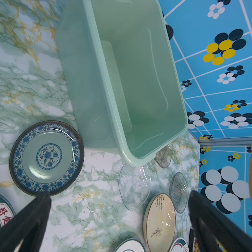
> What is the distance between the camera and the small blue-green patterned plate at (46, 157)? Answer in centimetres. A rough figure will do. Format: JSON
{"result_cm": 31}
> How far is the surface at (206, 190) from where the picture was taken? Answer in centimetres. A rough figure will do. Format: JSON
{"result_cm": 85}
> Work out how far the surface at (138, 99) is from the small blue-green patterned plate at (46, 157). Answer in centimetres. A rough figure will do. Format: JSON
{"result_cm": 31}
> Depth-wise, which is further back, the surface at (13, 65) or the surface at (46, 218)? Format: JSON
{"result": "surface at (13, 65)"}
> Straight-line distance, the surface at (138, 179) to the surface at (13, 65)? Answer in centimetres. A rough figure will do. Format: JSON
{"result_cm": 48}
